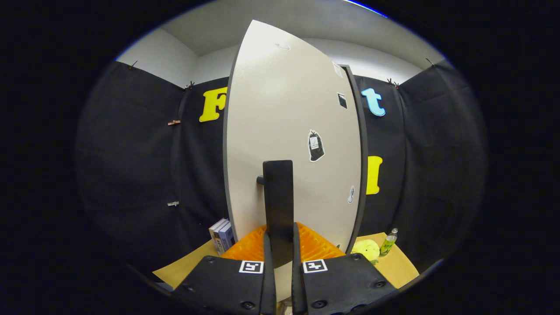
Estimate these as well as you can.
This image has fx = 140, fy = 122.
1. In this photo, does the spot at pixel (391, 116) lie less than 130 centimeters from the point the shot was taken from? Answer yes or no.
Yes
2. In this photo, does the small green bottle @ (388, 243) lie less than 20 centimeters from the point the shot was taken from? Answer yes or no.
No
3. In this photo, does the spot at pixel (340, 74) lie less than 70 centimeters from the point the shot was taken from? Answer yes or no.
Yes
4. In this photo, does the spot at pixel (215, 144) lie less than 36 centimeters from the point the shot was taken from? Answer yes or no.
No
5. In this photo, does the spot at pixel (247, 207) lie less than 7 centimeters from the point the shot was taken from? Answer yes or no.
No
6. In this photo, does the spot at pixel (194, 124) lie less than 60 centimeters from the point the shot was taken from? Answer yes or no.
No
